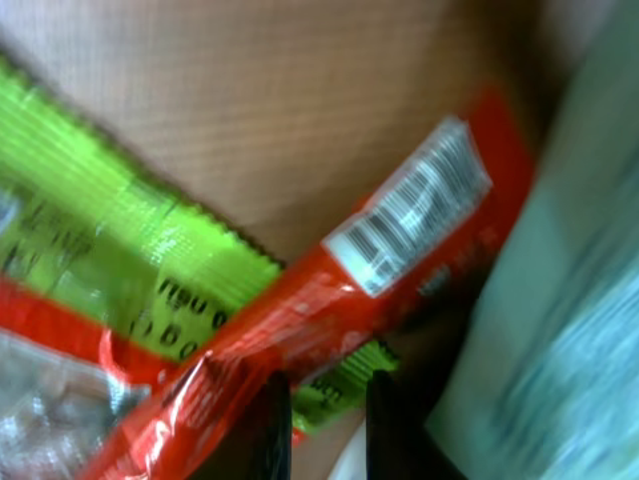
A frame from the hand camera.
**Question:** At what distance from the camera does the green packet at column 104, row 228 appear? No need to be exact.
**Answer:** 9 centimeters or so.

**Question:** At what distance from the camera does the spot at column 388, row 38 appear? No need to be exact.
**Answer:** 7 centimeters or so.

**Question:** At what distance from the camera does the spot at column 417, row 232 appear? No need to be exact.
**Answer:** 8 centimeters or so.

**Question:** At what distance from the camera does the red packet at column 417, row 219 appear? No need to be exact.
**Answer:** 8 centimeters or so.

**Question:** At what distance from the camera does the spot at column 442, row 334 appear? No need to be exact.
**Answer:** 10 centimeters or so.

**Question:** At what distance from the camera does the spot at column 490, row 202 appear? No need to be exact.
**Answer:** 8 centimeters or so.

